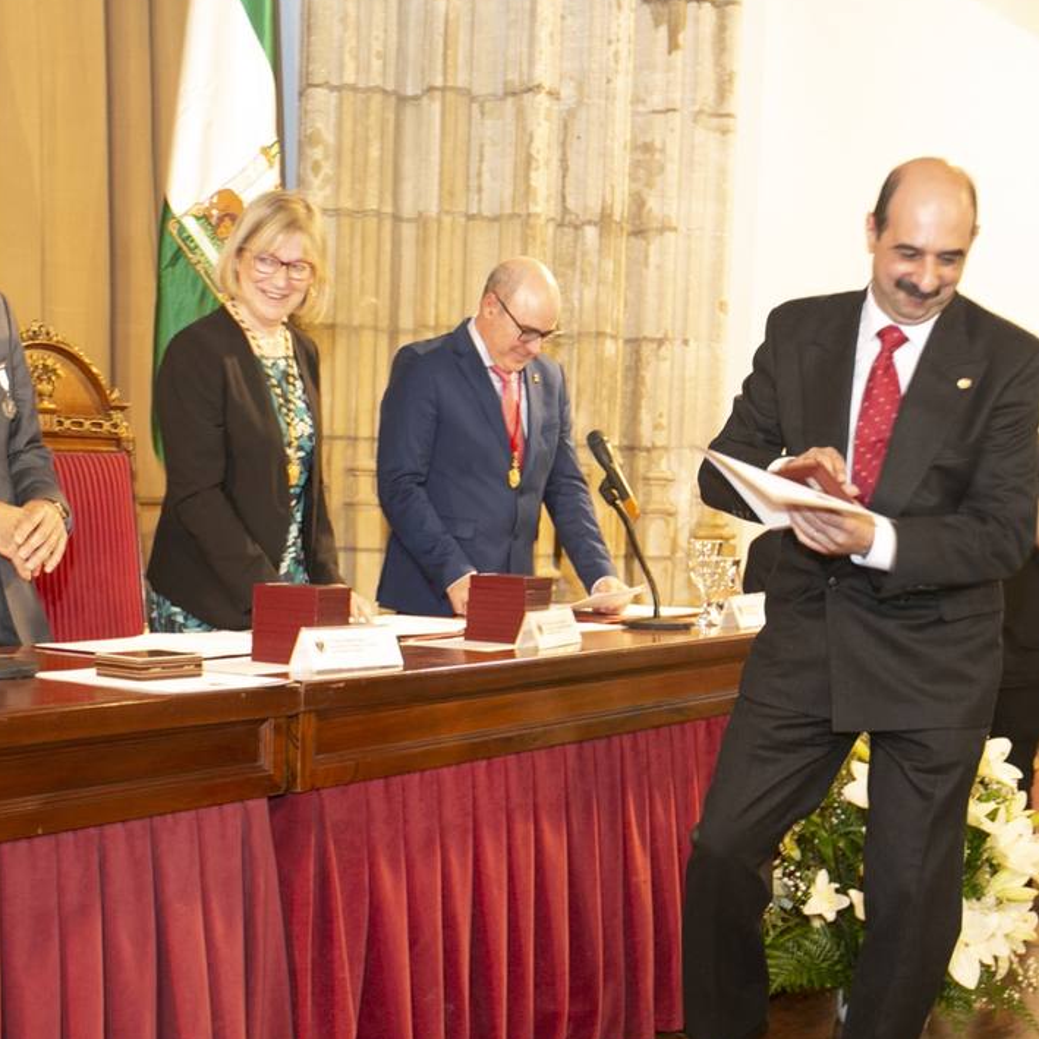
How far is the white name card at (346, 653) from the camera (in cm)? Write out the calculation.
Opposite edges: (290, 659), (400, 646)
Real size across the line of sight ≈ 15.9 cm
Apparent size = √((400 − 290)² + (659 − 646)²) = 111 px
Focal length ≈ 1700 px
Depth = focal length × real size / apparent size = 1700 × 15.9 / 111 = 243.5 cm
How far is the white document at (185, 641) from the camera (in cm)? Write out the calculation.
Opposite edges: (36, 649), (251, 641)
Real size across the line of sight ≈ 34.6 cm
Apparent size = √((251 − 36)² + (649 − 641)²) = 215 px
Depth = focal length × real size / apparent size = 1700 × 34.6 / 215 = 273.6 cm
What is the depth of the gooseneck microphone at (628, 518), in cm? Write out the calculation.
Opposite edges: (590, 431), (665, 617)
Real size across the line of sight ≈ 39.1 cm
Apparent size = √((665 − 590)² + (617 − 431)²) = 201 px
Depth = focal length × real size / apparent size = 1700 × 39.1 / 201 = 330.7 cm
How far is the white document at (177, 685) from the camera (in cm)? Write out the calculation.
Opposite edges: (39, 679), (287, 682)
Real size across the line of sight ≈ 32.7 cm
Apparent size = √((287 − 39)² + (682 − 679)²) = 248 px
Depth = focal length × real size / apparent size = 1700 × 32.7 / 248 = 224.2 cm
